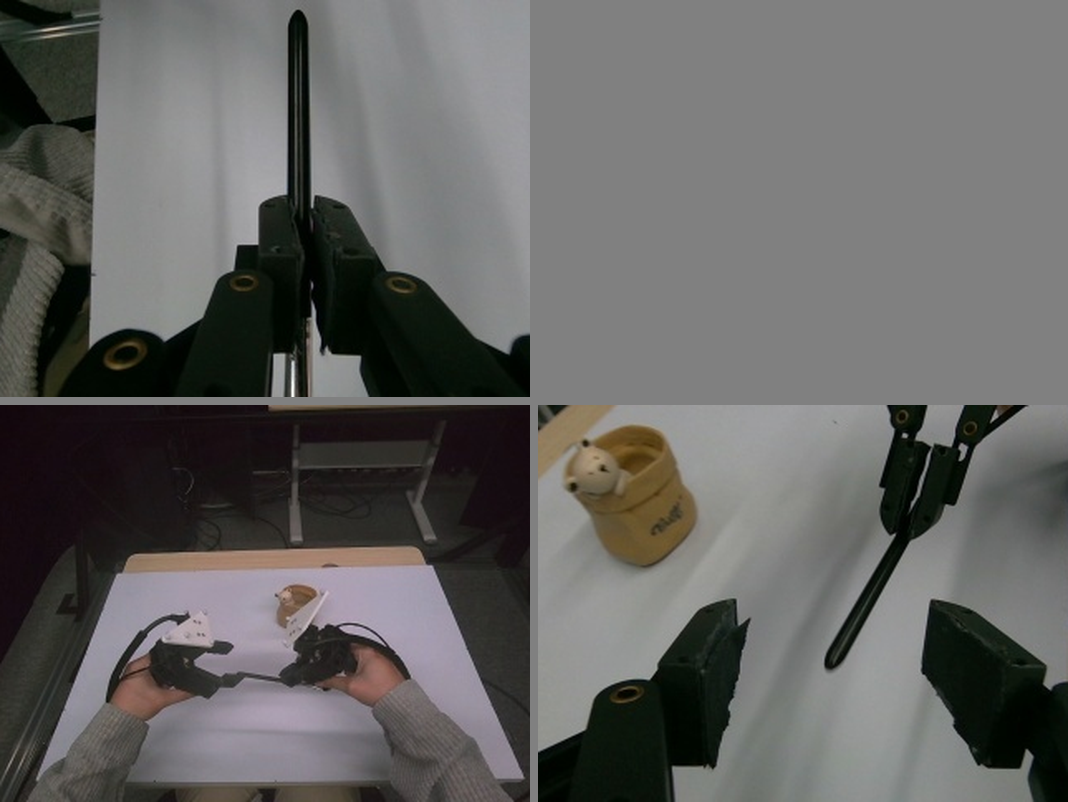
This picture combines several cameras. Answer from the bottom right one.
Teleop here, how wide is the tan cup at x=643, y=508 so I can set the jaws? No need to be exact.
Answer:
7 cm.
